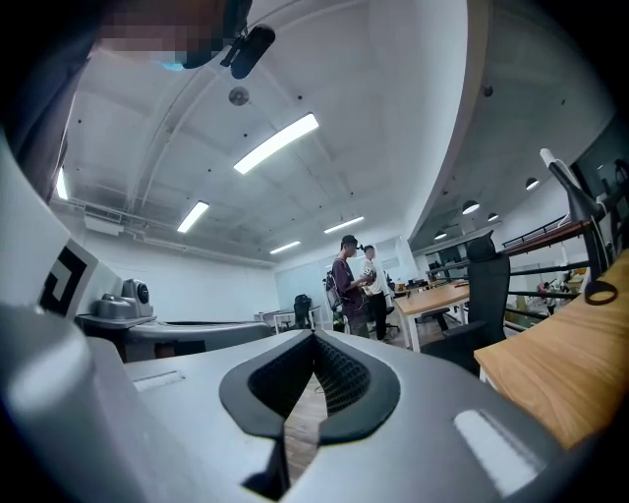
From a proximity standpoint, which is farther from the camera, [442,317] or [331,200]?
[331,200]

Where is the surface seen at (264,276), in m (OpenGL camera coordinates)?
(-2.108, -0.875, -5.918)

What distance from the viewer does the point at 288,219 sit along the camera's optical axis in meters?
4.722

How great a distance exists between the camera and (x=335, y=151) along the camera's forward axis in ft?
8.577

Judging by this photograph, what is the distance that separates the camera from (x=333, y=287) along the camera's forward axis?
1592 millimetres

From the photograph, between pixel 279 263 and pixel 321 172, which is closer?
pixel 321 172

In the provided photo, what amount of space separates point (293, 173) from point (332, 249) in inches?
120.41

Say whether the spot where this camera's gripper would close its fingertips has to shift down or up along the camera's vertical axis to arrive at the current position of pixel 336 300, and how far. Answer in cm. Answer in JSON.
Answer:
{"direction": "down", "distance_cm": 42.8}

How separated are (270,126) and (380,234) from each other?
13.883 ft

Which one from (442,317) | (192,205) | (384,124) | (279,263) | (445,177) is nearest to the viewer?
(442,317)

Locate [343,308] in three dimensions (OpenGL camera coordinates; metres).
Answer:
(0.303, -0.591, -1.572)

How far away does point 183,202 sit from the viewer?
2.773m

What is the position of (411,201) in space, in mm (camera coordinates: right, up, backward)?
(2129, 1198, -2889)

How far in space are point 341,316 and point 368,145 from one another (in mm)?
3154

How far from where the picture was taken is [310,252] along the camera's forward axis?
5.722 meters

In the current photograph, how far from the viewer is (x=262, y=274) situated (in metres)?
5.846

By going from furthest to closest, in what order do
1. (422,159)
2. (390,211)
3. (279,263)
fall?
(279,263) > (390,211) > (422,159)

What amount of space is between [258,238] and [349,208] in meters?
3.484

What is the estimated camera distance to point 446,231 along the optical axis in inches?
174.05

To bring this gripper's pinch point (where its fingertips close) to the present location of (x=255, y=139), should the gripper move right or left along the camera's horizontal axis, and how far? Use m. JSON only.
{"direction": "left", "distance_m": 1.014}

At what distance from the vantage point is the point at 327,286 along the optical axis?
163.9 cm

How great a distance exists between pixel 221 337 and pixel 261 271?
243.47 inches

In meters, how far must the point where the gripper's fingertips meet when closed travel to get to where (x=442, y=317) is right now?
1.427

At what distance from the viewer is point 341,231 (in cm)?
529.4

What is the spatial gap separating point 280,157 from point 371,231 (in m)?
3.610

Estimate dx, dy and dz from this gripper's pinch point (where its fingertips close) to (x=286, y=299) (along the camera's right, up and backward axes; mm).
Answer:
(-1176, -1706, -5667)

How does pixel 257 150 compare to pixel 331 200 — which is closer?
pixel 257 150
